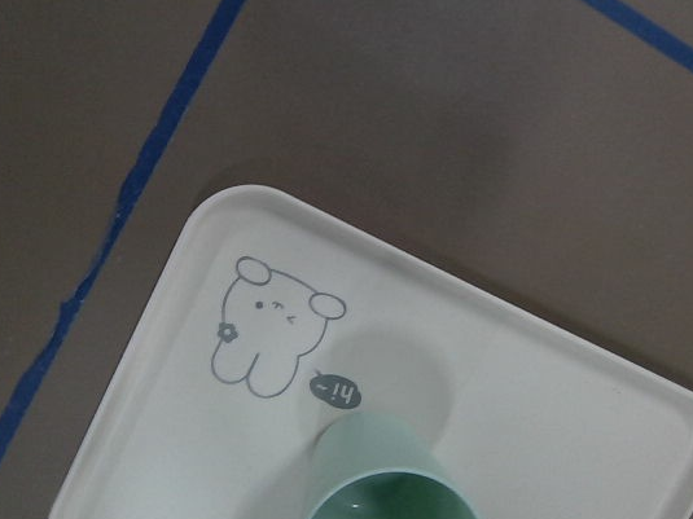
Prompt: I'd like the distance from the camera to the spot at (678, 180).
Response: 31.5 cm.

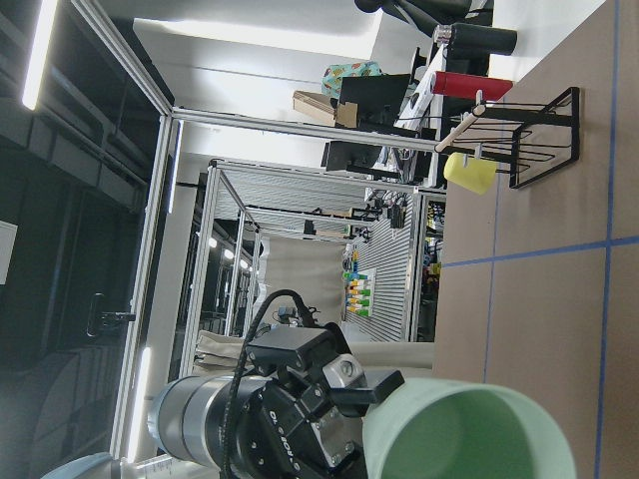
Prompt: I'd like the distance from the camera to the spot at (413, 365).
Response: 198.8 cm.

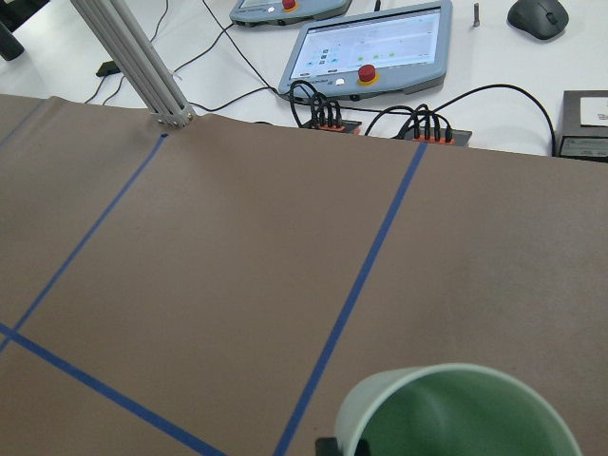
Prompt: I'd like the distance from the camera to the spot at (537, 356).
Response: 36.2 cm.

